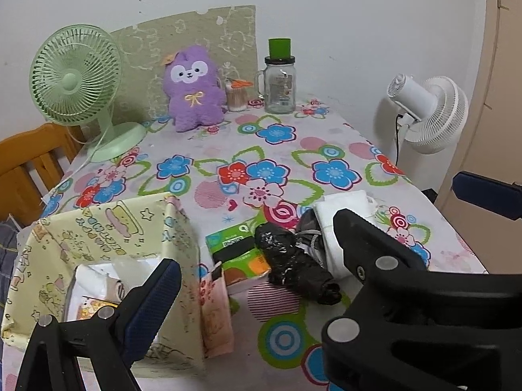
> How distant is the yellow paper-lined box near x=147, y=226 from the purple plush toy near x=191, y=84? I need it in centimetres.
39.7 centimetres.
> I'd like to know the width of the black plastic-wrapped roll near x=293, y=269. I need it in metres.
0.044 metres.
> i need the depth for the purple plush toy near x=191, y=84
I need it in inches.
19.7 inches.
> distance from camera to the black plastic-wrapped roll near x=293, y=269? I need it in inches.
9.2 inches.
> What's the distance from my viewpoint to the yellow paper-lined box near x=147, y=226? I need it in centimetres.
22.8 centimetres.
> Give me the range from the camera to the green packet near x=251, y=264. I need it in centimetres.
24.4 centimetres.
